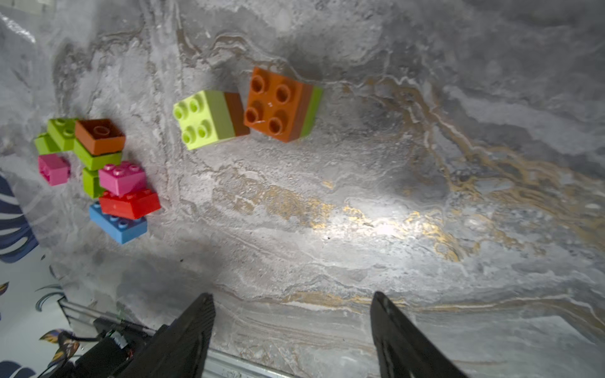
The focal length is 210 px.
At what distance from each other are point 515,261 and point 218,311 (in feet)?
0.947

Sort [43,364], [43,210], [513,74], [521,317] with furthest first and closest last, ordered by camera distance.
[43,364]
[43,210]
[521,317]
[513,74]

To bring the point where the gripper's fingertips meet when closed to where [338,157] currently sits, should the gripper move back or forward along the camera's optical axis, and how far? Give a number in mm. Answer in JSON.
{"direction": "forward", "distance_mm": 56}

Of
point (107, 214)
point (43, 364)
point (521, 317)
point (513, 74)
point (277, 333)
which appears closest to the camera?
point (513, 74)

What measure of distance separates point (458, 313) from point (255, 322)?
0.641 ft

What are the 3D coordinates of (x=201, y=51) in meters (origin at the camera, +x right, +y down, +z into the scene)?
(-0.075, -0.103, 0.174)

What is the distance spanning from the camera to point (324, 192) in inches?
6.43

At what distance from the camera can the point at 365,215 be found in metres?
0.155

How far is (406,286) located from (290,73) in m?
0.168

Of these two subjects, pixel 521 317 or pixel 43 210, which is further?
pixel 43 210

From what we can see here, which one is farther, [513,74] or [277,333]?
[277,333]

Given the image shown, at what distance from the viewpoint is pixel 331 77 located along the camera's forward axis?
0.139 m

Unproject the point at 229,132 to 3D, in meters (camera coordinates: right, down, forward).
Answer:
(-0.046, -0.036, 0.154)

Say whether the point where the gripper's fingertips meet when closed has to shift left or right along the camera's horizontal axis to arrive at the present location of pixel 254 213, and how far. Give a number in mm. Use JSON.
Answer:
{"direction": "left", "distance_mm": 37}

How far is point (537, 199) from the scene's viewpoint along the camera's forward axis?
11.4cm

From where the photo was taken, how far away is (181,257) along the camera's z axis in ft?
0.880

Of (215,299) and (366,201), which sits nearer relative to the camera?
(366,201)

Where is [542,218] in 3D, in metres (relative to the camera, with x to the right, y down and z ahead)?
(0.135, 0.017, 0.115)

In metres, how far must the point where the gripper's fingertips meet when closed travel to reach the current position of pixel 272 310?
0.151

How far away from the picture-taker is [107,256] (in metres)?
0.358

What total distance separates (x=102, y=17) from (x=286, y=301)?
0.319m

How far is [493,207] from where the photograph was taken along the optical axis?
0.122 meters

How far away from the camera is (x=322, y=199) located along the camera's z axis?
0.165 m

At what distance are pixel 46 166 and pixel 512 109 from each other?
51.3 cm

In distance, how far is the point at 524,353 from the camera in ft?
0.449

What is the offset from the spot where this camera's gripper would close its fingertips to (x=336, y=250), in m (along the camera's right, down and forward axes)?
(0.035, -0.001, 0.078)

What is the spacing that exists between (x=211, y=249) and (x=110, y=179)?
128 millimetres
